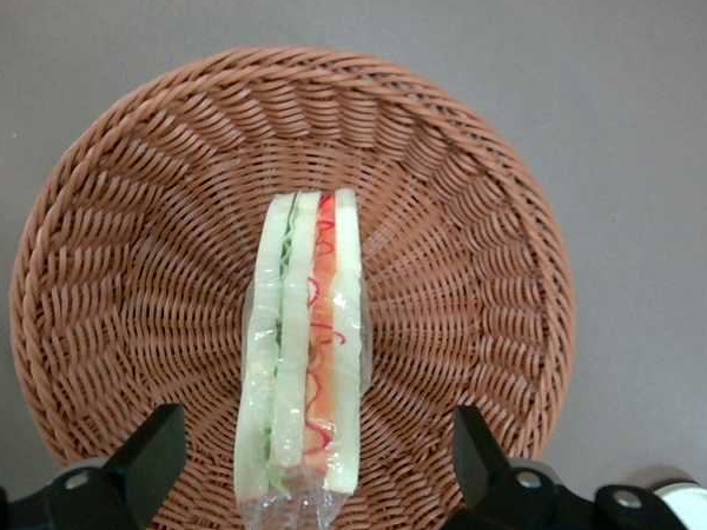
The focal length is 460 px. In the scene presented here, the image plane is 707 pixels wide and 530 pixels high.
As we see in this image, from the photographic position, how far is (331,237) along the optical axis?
0.227m

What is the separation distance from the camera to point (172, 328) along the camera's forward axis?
0.923ft

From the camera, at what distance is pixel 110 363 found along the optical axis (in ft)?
0.900

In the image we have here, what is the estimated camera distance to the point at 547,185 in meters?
0.284

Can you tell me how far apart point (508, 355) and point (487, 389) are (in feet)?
0.089

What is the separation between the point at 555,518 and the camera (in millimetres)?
96

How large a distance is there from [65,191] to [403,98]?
0.556ft

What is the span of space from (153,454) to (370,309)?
0.170 meters

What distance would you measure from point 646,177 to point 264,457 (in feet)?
0.906

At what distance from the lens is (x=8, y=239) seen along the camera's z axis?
0.922 feet

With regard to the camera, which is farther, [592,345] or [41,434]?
[592,345]

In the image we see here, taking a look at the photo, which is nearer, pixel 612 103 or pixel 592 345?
pixel 612 103

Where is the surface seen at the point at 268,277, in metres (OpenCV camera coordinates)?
(-0.040, 0.006, 0.216)

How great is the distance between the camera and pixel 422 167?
0.845 ft

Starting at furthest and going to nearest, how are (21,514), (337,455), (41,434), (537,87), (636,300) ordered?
(636,300) → (537,87) → (41,434) → (337,455) → (21,514)

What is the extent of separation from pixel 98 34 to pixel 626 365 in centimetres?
38.8

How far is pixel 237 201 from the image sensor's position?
0.269 m

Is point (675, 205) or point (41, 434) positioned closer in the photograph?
point (41, 434)

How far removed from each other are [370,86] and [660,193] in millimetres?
203

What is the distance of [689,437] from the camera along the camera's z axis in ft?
1.019

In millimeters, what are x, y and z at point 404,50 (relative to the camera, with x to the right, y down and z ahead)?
(30, -127, 270)

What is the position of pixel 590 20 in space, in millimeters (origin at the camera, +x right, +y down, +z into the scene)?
(141, -146, 270)

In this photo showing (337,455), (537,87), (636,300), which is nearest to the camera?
(337,455)
